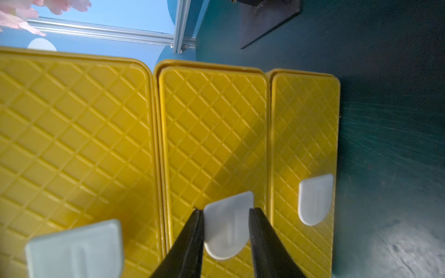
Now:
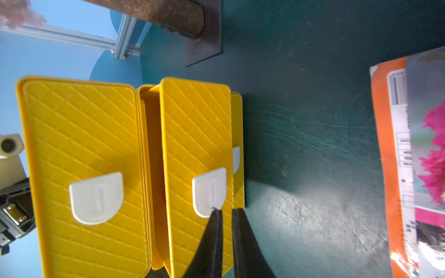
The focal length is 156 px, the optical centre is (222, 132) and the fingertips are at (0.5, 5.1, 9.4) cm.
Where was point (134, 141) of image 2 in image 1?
[146, 163]
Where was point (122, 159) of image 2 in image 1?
[125, 193]
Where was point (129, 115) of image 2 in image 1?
[137, 115]
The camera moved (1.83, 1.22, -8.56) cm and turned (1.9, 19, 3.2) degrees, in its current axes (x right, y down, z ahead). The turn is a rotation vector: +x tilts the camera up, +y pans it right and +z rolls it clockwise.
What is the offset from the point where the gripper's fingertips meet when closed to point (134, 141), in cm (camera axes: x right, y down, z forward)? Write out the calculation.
Match in image 1: (146, 163)
Lens distortion: small
Corrected for the turn = (146, 163) rotated by (-1.9, -19, -3.2) degrees = (68, 185)
Shift in x = 68 - 134 = -66 px
Pixels from centre = 68 - 222 = -154 px
Depth = (focal length × move right - pixels from centre × move ahead) / shift = (156 × 1.83 - (-154) × (-8.56)) / (-66) = (285.48 - 1318.24) / (-66) = -1032.76 / (-66) = 15.6 cm
Right of the camera = (x - centre x) × depth / focal length = (134 - 222) × 15.6 / 156 = -8.8 cm
Down from the camera = (y - centre y) × depth / focal length = (141 - 132) × 15.6 / 156 = 0.9 cm
Offset = (right, down, depth) - fingertips = (-8.8, 0.9, 15.6) - (0.5, 5.1, 9.4) = (-9.3, -4.2, 6.2) cm
Would closing now pinch that exact spot? no
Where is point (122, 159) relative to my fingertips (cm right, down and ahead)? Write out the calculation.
Match in image 1: (125, 193)
Lens distortion: small
Corrected for the turn = (125, 193) rotated by (-1.9, -19, -3.2) degrees = (33, 230)
Shift in x = 33 - 122 = -89 px
Pixels from centre = 33 - 222 = -189 px
Depth = (focal length × move right - pixels from centre × move ahead) / shift = (156 × 1.83 - (-189) × (-8.56)) / (-89) = (285.48 - 1617.84) / (-89) = -1332.36 / (-89) = 15.0 cm
Right of the camera ≈ -9.6 cm
Down from the camera ≈ 2.4 cm
Offset = (right, down, depth) - fingertips = (-9.6, 2.4, 15.0) - (0.5, 5.1, 9.4) = (-10.1, -2.7, 5.6) cm
Would closing now pinch that exact spot? no
